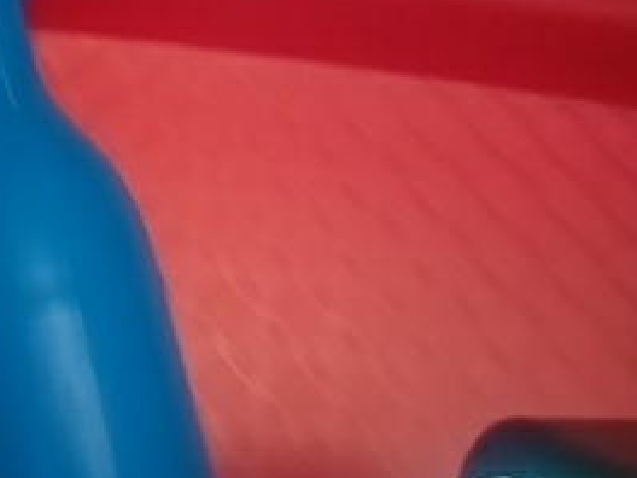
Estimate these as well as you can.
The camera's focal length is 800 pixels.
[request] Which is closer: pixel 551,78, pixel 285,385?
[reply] pixel 285,385
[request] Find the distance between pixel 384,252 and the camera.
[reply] about 13.2 centimeters
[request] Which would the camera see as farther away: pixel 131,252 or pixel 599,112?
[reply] pixel 599,112
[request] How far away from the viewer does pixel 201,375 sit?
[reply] about 11.9 centimeters
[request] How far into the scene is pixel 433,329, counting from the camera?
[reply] about 13.1 centimeters
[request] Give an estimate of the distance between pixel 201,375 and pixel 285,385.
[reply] about 1.3 centimeters
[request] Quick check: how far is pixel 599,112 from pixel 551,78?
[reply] about 1.1 centimeters
